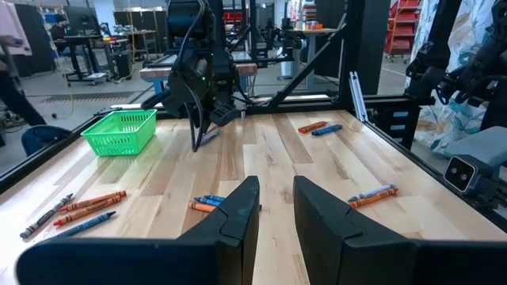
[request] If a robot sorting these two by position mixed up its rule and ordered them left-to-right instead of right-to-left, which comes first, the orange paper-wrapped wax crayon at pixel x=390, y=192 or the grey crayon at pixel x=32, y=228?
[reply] the grey crayon
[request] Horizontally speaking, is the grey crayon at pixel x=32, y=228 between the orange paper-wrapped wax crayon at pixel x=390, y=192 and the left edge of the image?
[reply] yes
